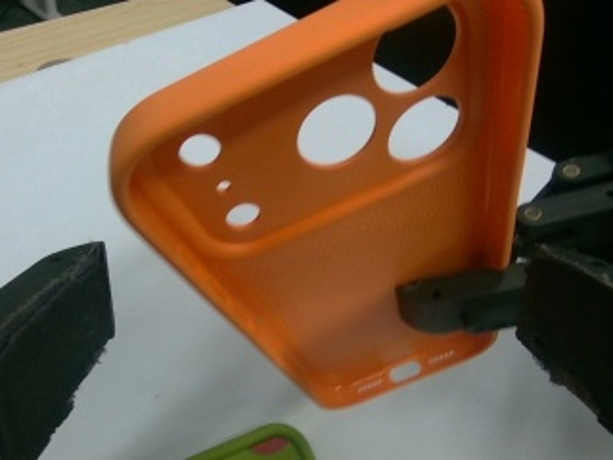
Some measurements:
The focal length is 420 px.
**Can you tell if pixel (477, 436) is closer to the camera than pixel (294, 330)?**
no

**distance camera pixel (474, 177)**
4.3 in.

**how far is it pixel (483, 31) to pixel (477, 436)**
Approximately 8.2 in.

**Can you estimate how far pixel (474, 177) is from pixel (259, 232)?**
Looks like 2.2 in.

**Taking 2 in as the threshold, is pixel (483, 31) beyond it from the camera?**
yes

